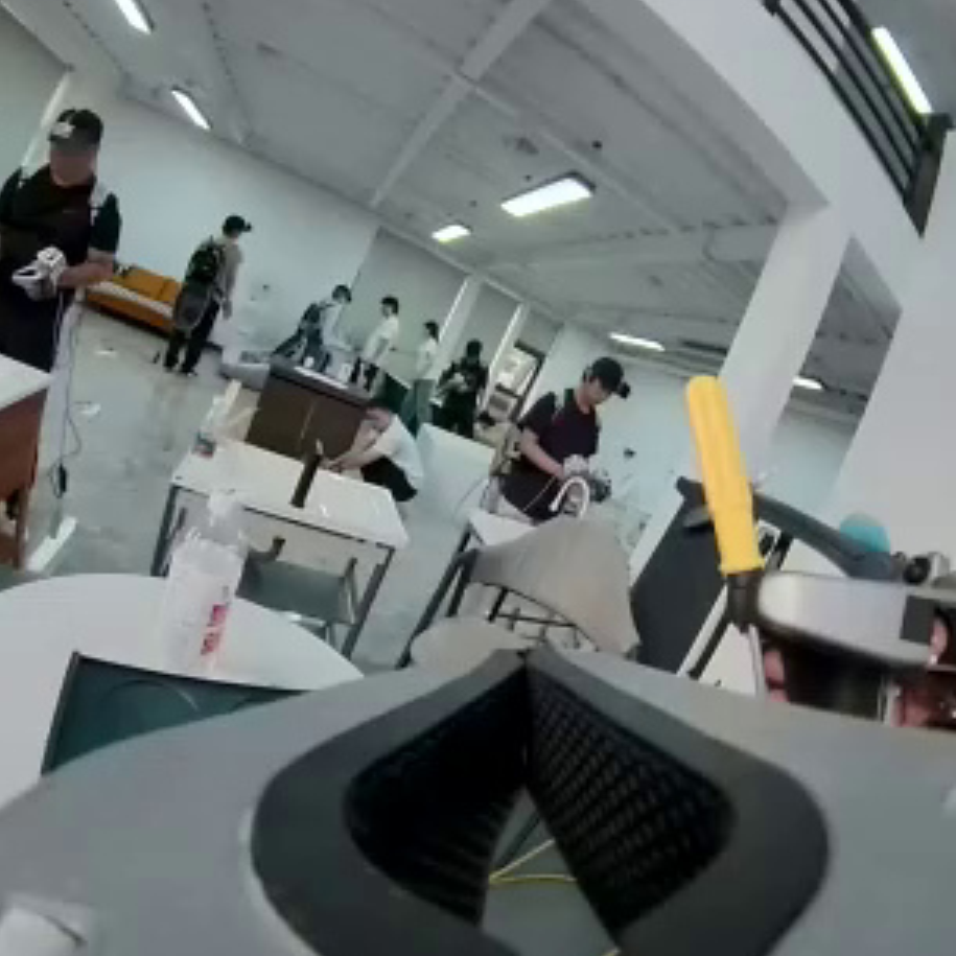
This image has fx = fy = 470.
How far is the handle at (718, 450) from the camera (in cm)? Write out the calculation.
Physical size: about 9.1 cm
Endpoints: (702, 376), (745, 572)
Apparent size = sqrt((745 - 702)^2 + (572 - 376)^2) = 201 px
Distance = focal length * physical size / apparent size = 470 * 9.1 / 201 = 21.3 cm
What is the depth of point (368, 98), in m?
3.127
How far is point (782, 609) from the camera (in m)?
0.176
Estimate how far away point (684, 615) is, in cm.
129.6
